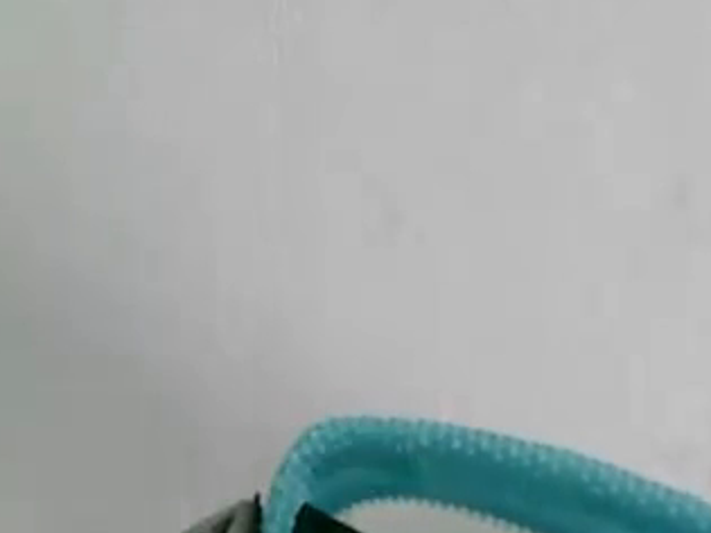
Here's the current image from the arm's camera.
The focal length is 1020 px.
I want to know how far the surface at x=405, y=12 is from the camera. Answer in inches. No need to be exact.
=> ~12 inches.
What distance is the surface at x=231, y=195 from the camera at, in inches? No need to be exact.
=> ~12 inches.
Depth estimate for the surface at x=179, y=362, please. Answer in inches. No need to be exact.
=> ~12 inches.
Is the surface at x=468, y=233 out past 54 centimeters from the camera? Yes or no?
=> No.
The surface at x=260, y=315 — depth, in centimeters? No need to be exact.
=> ~30 centimeters.
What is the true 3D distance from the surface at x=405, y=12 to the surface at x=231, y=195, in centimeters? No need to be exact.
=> ~8 centimeters.
